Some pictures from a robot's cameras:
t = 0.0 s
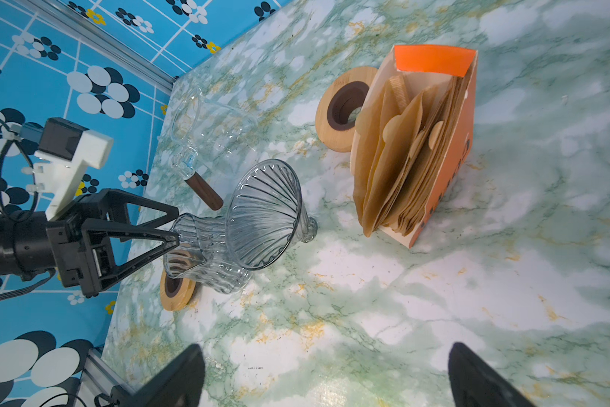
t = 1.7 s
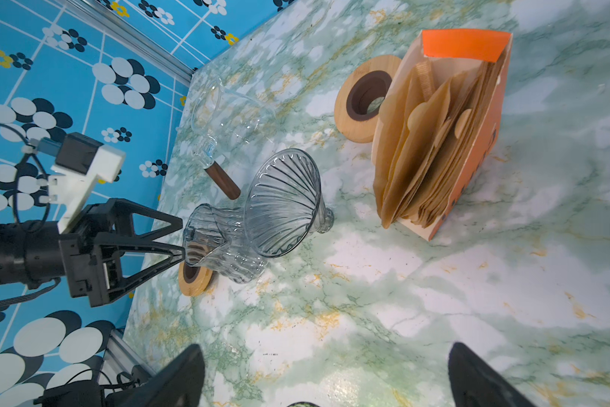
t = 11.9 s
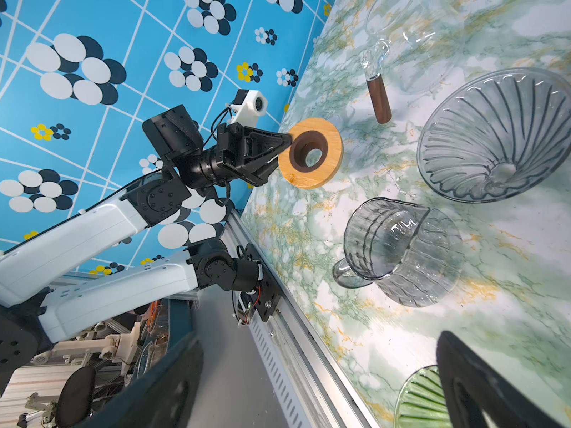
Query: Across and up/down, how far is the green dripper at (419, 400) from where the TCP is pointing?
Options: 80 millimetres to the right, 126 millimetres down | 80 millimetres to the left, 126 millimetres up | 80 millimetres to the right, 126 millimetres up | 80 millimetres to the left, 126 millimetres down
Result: 80 millimetres to the right, 126 millimetres down
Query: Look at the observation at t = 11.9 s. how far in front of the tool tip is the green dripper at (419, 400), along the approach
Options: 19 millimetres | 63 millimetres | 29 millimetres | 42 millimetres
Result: 42 millimetres
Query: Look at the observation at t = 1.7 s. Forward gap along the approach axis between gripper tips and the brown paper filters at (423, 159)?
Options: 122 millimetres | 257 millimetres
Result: 122 millimetres
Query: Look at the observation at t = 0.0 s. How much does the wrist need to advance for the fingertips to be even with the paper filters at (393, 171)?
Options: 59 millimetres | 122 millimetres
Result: 122 millimetres
